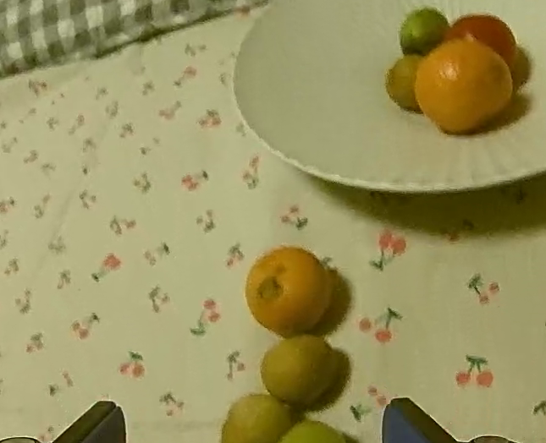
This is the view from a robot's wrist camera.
Q1. Determine whether point (539, 191) is positioned farther from the camera than point (214, 54).
[A] Yes
[B] No
A1. [B] No

Q2. Find the distance between point (261, 314) and point (322, 57).
[A] 25.2cm
[B] 15.2cm
[C] 42.0cm
A2. [B] 15.2cm

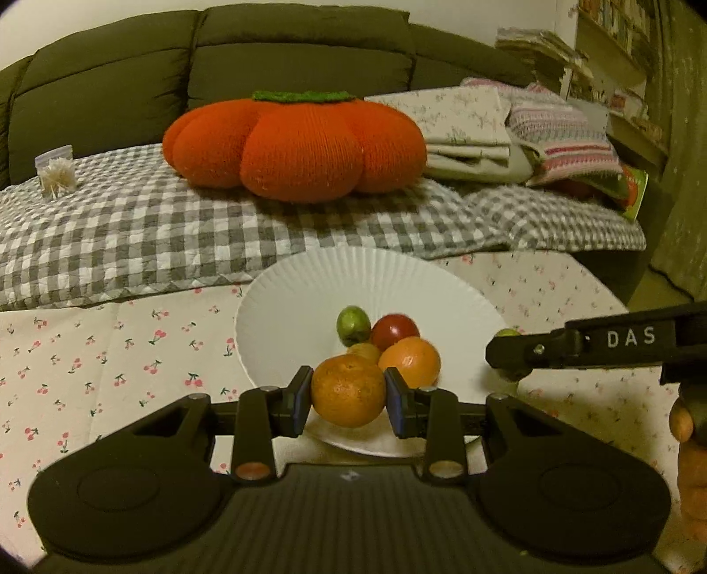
Q3. Determine whether point (157, 230) is positioned farther from the camera than point (342, 232).
[A] No
[B] Yes
A3. [A] No

Q4. Find the distance between point (373, 277) and point (278, 79).
[A] 304.6cm
[B] 66.0cm
[C] 141.8cm
A4. [B] 66.0cm

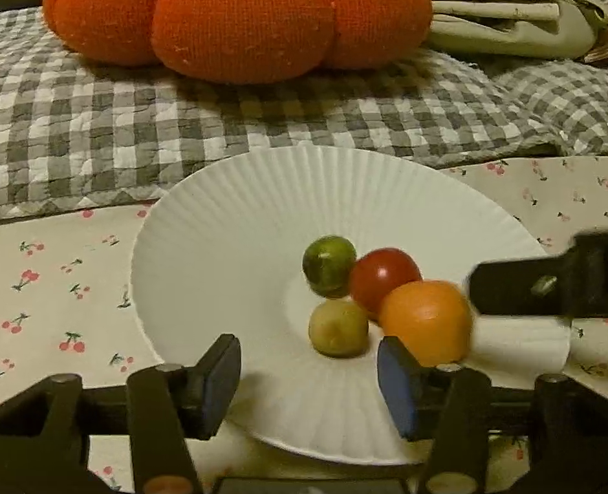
Q5. Determine whether point (458, 171) is positioned farther from the camera than point (251, 344).
[A] Yes
[B] No
A5. [A] Yes

Q6. Find the distance between point (458, 171) and point (29, 363).
[A] 119.3cm
[B] 76.6cm
[C] 31.6cm
[D] 49.2cm
A6. [C] 31.6cm

